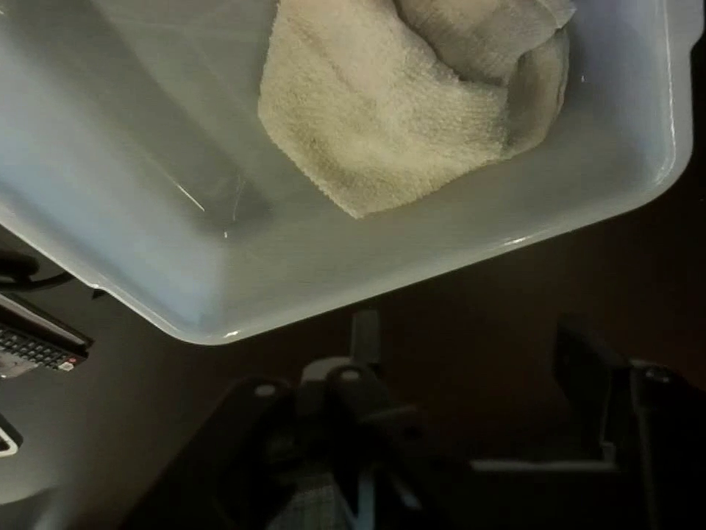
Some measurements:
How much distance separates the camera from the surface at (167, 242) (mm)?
413 mm
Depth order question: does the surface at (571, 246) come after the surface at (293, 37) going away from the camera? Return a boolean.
True
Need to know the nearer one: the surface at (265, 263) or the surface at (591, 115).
The surface at (591, 115)
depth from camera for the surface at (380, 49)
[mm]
244 mm
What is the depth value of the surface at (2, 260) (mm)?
480 mm
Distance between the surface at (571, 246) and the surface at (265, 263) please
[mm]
259 mm
